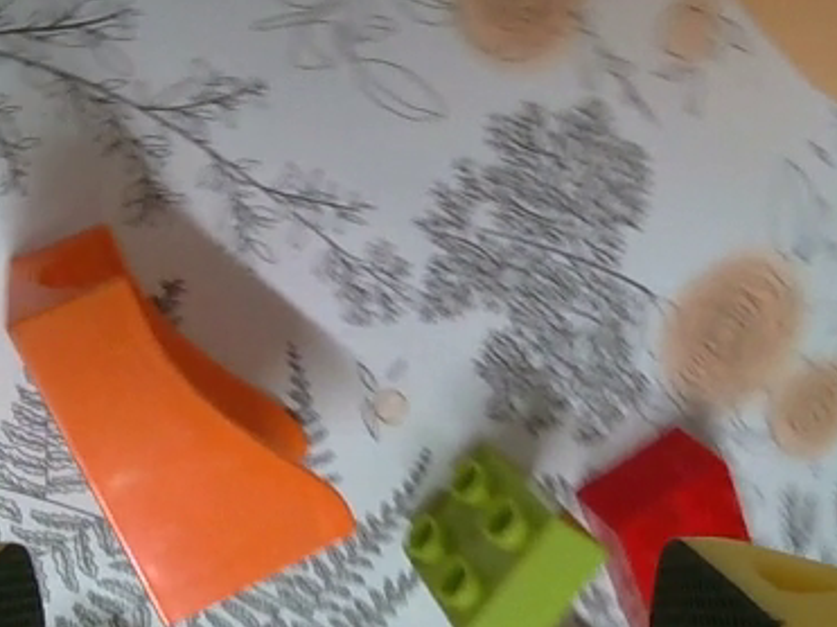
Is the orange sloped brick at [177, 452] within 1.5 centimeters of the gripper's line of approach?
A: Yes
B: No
B: No
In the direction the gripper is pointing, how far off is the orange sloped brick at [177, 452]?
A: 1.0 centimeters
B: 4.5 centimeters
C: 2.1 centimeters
B: 4.5 centimeters
